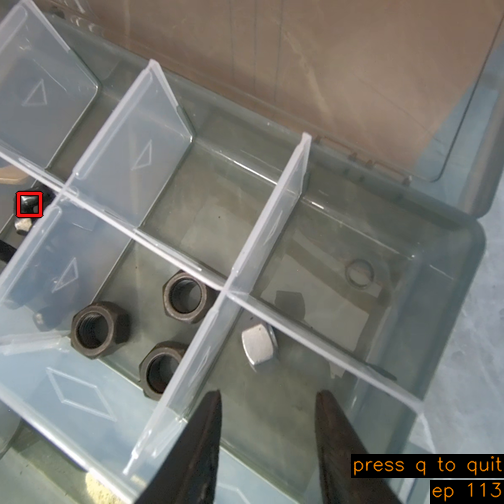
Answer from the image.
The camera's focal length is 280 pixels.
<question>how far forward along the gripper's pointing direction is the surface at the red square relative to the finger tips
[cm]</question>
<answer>Approximately 8.8 centimetres</answer>
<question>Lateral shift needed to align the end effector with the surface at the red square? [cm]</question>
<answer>Left by 12.9 centimetres</answer>
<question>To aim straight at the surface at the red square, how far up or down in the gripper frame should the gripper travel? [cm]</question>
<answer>Up by 3.6 centimetres</answer>
